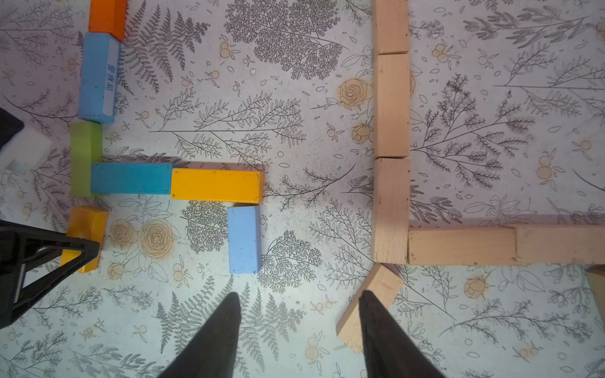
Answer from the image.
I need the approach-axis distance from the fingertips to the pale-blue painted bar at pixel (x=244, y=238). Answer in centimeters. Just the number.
10.0

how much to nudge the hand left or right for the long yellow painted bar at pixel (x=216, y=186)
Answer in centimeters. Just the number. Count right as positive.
-8.3

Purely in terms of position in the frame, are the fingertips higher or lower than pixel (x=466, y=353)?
higher

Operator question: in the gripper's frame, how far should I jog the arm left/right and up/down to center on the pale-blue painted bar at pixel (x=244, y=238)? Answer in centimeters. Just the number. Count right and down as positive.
-5.4, 4.8

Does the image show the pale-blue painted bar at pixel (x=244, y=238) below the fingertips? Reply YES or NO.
NO

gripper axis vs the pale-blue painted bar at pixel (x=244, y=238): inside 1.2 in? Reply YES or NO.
NO

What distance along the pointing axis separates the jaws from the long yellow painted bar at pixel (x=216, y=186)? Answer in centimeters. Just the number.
12.5

